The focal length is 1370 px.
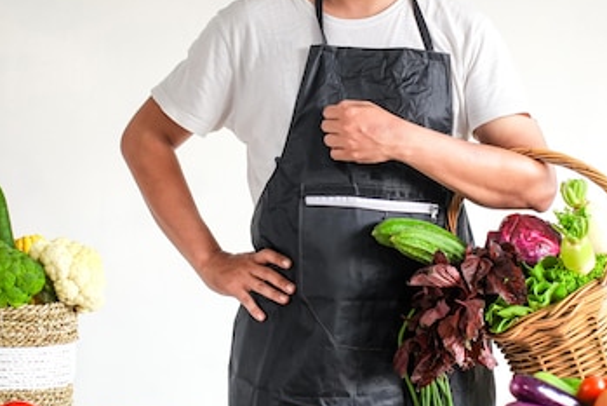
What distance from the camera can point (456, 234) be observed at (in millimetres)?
3062

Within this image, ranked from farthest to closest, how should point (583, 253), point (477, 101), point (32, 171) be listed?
point (32, 171) > point (477, 101) > point (583, 253)

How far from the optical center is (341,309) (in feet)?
9.61

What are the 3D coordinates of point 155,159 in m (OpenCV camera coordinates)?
(-0.35, -0.10, 3.30)

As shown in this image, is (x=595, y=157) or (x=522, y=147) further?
(x=595, y=157)

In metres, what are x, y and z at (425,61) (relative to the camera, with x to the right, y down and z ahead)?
(0.27, -0.31, 3.01)

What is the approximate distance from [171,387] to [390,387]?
216 centimetres

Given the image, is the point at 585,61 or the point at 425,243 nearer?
the point at 425,243

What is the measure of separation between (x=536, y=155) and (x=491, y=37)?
387mm

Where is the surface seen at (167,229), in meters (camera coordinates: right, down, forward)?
(-0.33, 0.06, 3.35)

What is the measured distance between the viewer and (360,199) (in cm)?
294

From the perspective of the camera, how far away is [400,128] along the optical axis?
2.82 m

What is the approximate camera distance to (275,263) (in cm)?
302

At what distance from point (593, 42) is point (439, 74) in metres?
2.02

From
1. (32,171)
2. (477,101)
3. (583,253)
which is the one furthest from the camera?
(32,171)

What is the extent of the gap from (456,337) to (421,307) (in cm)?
14

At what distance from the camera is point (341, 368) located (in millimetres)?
2928

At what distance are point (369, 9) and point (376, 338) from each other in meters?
0.75

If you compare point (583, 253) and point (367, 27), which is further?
point (367, 27)

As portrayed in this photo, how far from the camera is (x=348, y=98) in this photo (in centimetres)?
299

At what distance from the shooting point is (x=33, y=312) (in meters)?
2.39

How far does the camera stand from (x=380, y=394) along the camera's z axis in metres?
2.92

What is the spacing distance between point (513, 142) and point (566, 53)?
75.9 inches
